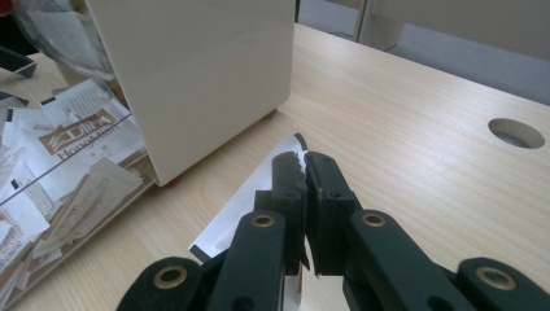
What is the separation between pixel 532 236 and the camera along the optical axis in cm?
20.3

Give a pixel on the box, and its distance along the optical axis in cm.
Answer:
[195, 71], 18.0 cm

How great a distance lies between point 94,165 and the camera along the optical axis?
158 mm

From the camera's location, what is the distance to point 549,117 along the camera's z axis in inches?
12.15

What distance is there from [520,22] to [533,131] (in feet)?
3.614

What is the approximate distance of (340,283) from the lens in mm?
176

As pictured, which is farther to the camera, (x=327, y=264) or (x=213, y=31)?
(x=213, y=31)

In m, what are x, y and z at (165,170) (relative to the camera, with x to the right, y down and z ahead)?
(-0.078, 0.011, 0.200)

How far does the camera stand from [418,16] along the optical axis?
1.260 m

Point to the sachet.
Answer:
(243, 210)

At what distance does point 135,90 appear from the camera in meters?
0.154

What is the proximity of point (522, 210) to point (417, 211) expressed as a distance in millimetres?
84

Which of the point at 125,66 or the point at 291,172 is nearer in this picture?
the point at 291,172

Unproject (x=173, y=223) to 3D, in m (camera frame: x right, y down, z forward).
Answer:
(-0.074, 0.050, 0.205)

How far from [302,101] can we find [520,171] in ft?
0.702

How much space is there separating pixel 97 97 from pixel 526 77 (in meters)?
1.759

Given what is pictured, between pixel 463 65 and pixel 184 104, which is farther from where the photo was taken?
pixel 463 65

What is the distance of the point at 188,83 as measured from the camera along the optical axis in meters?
0.180

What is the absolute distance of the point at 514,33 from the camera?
3.540ft
